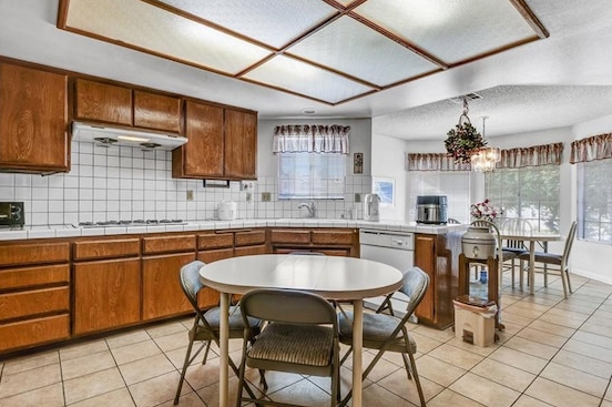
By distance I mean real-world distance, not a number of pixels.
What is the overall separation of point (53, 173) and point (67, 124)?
0.47 meters

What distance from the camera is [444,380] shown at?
216 centimetres

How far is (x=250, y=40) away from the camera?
6.88 feet

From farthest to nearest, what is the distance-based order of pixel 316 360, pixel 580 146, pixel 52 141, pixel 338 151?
1. pixel 580 146
2. pixel 338 151
3. pixel 52 141
4. pixel 316 360

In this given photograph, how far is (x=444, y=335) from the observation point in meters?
2.90

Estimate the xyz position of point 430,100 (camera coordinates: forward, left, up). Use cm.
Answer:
(345, -127, 106)

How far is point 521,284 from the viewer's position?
4434 millimetres

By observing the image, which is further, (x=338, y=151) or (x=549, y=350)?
(x=338, y=151)

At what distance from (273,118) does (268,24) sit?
232cm

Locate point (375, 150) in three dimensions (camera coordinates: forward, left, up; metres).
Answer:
(6.03, -1.23, 0.97)

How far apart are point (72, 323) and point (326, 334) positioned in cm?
199

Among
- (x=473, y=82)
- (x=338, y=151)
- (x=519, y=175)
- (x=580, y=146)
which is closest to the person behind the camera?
(x=473, y=82)

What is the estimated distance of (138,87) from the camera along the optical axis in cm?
290

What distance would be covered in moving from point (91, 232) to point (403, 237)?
2656 mm

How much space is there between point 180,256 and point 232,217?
89cm

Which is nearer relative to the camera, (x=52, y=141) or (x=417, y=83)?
(x=52, y=141)

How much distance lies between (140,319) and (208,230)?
0.95 metres

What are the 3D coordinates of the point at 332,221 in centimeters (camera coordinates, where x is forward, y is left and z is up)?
(366, -27, -19)

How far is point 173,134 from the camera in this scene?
313 cm

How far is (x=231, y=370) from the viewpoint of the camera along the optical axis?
2.20m

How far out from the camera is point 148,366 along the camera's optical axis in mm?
2199

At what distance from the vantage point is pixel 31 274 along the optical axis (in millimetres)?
2227

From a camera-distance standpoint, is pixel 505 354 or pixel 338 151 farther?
pixel 338 151
